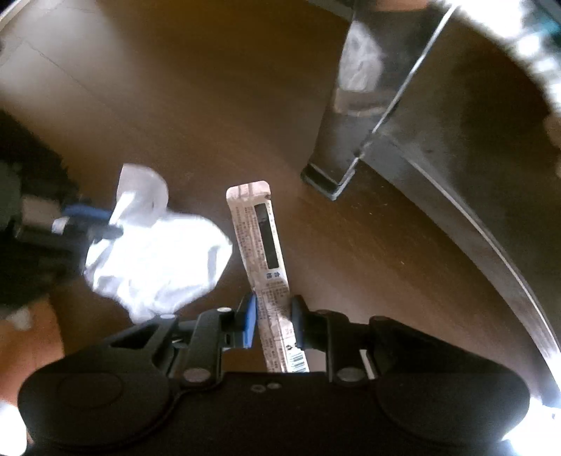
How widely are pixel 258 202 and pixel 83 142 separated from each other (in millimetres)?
276

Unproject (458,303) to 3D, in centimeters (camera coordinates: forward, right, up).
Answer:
(22.7, 19.9, -7.1)

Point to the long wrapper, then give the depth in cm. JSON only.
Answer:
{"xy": [261, 242], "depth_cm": 15.2}

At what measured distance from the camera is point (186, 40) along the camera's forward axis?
27.2 centimetres

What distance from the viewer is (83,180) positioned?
0.798 feet

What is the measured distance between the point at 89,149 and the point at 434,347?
36.5 centimetres

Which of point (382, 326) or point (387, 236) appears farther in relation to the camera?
point (387, 236)

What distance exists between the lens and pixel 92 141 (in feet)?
0.820

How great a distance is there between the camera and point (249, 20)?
0.278 m

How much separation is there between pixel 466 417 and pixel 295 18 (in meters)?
0.436

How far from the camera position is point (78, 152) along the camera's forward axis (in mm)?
248

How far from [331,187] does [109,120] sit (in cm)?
28.0

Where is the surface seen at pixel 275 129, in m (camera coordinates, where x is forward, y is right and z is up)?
(0.250, -0.001, 0.112)

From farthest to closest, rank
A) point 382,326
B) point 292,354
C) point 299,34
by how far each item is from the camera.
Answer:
point 299,34, point 292,354, point 382,326

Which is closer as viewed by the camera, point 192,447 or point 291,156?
point 192,447

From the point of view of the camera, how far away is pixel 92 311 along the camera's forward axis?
222mm

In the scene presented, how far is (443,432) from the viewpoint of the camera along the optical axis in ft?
0.106

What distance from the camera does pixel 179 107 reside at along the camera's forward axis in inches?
10.02
